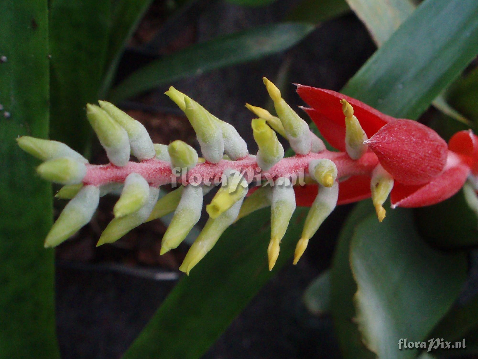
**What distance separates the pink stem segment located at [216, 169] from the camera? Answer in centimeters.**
10.2 cm, roughly.

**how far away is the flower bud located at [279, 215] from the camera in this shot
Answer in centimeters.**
The camera is 10.3 cm from the flower bud located at [279, 215].

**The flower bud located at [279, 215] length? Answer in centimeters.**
About 1.9 cm, I think.

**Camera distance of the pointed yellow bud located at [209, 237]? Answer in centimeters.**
Approximately 10.2 cm.

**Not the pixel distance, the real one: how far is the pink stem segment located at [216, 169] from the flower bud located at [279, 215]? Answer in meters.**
I get 0.016 m.

